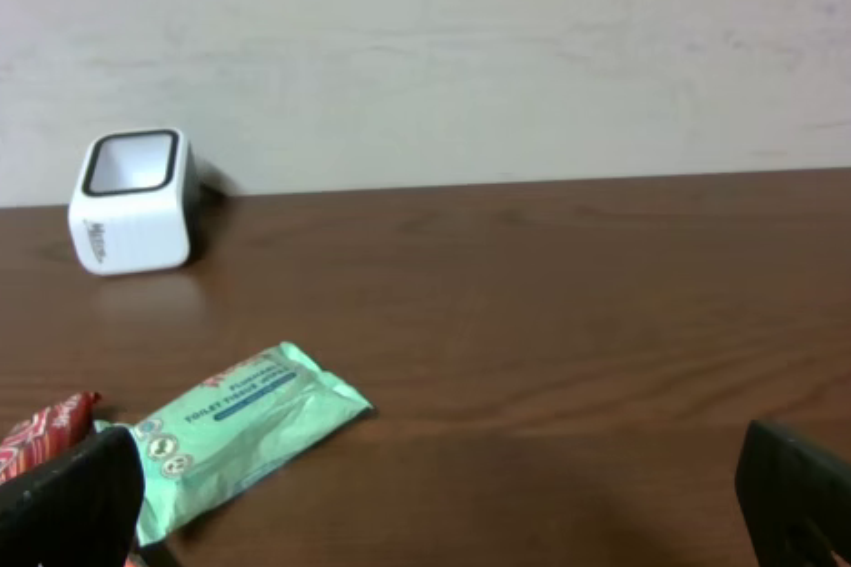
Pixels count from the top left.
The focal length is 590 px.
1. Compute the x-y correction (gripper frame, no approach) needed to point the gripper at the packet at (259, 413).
9.2 cm left, 12.7 cm down.
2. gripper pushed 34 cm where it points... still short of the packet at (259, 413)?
Nope.
